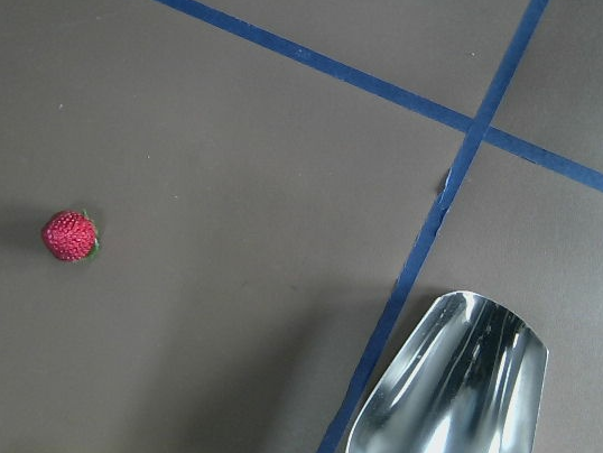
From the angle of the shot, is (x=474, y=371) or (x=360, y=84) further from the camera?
(x=360, y=84)

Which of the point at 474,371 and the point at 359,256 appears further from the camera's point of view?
the point at 359,256

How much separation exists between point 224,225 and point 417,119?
13.9 cm

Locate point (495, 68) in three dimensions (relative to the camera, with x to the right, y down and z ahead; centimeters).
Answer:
(11.9, -9.6, 31.9)

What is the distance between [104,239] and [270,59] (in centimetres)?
16.0

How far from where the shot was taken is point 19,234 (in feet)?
1.148

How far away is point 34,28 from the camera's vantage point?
35.5 cm

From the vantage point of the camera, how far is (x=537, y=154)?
314 mm

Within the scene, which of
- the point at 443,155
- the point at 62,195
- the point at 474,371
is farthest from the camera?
the point at 62,195

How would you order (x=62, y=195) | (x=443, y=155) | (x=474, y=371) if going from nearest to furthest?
(x=474, y=371) → (x=443, y=155) → (x=62, y=195)

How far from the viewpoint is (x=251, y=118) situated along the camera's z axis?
33.5 cm

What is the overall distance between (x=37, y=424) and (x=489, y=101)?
35.9 cm

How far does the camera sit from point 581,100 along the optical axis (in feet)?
1.025

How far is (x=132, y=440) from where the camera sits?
0.336 meters

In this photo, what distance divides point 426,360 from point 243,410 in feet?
0.394

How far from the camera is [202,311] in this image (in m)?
0.334

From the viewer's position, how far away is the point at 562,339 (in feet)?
1.014

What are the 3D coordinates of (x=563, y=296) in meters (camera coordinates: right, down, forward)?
(0.157, 0.042, 0.309)

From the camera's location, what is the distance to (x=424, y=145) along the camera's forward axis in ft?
1.056

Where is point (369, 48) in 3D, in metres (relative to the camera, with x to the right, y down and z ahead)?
(0.043, -0.112, 0.328)

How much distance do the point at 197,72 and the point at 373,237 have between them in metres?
0.156

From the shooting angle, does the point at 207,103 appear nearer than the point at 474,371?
No

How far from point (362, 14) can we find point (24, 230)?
264mm
